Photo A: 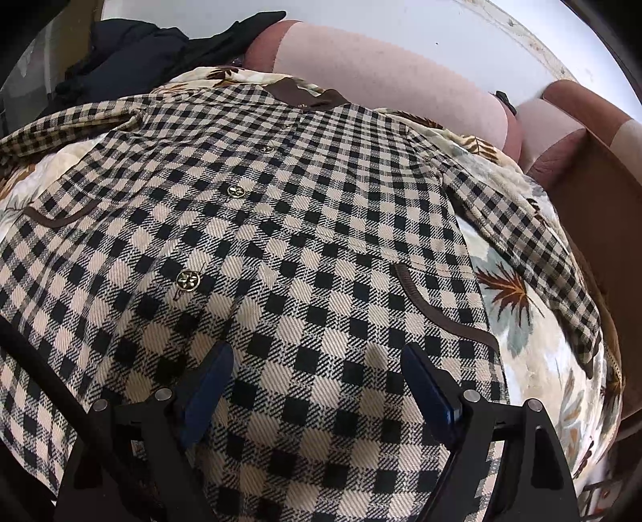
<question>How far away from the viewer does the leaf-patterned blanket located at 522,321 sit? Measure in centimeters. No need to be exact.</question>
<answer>Around 19 cm</answer>
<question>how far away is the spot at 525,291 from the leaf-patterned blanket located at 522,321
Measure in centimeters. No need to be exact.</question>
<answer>Around 6 cm</answer>
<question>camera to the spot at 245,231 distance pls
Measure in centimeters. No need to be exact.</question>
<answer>Around 16 cm</answer>
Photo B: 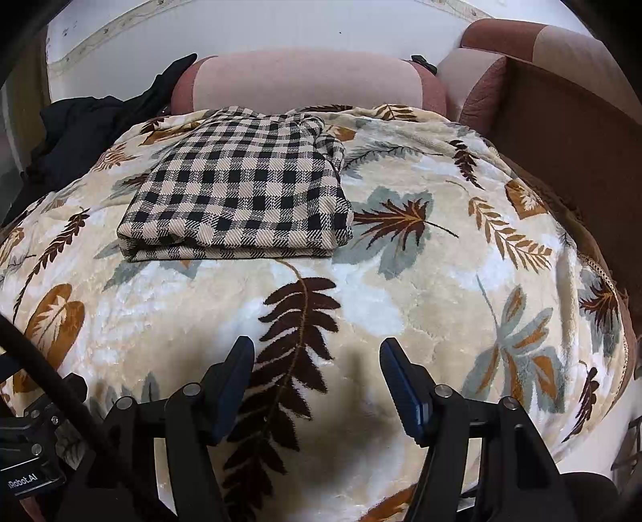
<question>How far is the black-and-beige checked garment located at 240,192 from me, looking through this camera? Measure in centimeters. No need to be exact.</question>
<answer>Around 21 cm</answer>
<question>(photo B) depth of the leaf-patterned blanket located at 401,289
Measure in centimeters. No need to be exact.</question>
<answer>Around 19 cm</answer>
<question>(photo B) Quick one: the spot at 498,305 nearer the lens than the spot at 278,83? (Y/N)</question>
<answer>Y</answer>
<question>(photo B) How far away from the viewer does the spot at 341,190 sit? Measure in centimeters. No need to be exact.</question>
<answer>Around 20 cm</answer>
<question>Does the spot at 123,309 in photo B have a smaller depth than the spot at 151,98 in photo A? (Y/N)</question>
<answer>Y</answer>
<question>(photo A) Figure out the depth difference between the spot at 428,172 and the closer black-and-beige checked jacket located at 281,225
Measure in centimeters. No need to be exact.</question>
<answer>Around 7 cm</answer>
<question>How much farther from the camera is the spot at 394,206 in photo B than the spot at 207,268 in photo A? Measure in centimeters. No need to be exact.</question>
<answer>13 cm</answer>
